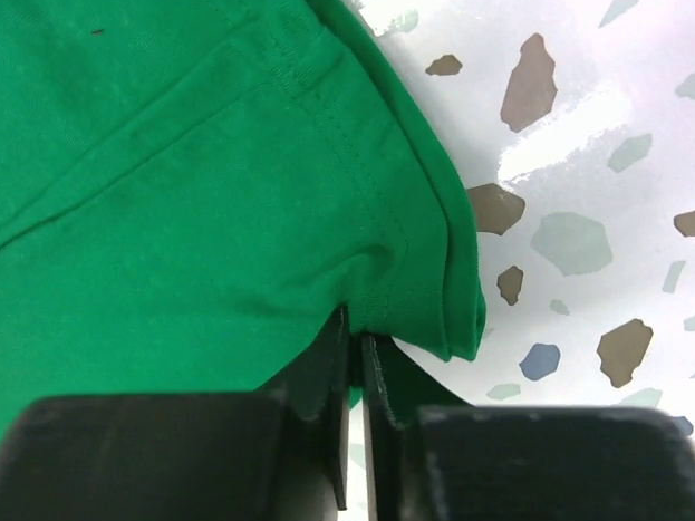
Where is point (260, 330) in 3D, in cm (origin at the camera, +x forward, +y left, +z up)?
(15.6, 3.1, -2.5)

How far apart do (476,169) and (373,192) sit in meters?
0.030

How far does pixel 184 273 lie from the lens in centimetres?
15.2

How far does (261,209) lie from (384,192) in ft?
0.128

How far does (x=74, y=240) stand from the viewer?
0.513 ft

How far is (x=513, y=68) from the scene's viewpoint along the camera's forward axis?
110mm

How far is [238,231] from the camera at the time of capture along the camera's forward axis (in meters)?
0.142

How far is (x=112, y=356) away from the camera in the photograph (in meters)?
0.177

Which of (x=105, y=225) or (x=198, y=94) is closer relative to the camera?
(x=198, y=94)

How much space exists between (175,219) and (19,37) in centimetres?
6.6

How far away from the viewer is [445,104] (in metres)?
0.117

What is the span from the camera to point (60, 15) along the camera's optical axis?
12.6 cm

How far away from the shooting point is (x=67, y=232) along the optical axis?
0.509 ft

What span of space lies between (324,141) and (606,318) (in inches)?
4.03

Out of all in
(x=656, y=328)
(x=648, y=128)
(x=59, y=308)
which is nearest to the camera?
(x=648, y=128)

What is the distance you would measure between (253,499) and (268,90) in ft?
0.371

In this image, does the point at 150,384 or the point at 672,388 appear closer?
the point at 672,388

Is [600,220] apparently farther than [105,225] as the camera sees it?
No

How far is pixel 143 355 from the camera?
6.82 inches

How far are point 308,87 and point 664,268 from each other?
0.114 metres

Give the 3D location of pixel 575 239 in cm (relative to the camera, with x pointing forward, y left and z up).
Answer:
(12.5, -6.6, 0.6)

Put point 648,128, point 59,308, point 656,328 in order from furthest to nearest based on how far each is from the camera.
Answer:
point 59,308, point 656,328, point 648,128

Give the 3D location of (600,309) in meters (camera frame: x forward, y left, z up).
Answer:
(0.133, -0.079, -0.015)
